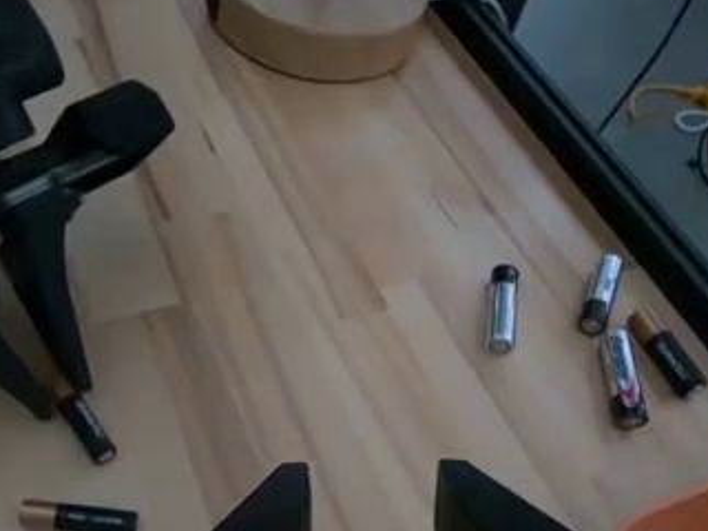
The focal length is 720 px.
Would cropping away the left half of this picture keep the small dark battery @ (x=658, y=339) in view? yes
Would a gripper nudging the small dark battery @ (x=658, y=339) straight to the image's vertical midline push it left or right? left
